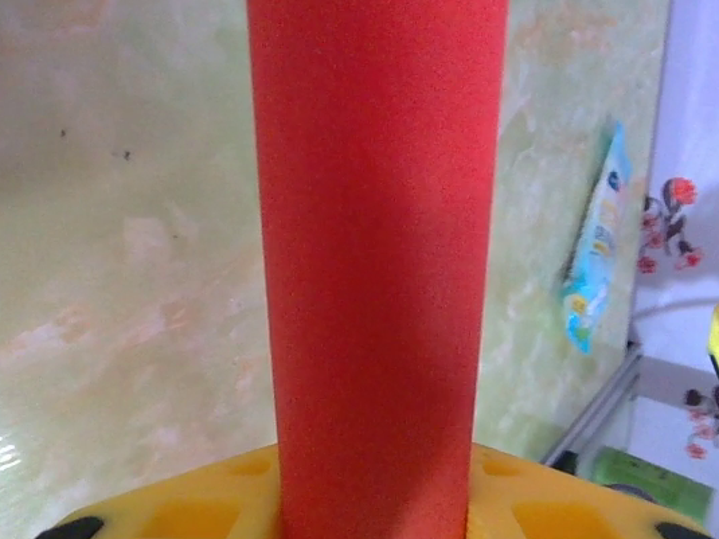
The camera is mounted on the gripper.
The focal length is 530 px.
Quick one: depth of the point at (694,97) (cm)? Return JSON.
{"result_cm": 53.0}
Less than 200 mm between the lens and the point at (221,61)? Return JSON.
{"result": true}
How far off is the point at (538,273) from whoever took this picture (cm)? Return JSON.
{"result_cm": 37.2}
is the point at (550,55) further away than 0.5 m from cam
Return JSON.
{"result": false}
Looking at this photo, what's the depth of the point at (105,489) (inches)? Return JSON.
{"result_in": 6.4}
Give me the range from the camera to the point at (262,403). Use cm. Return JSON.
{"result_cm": 20.4}
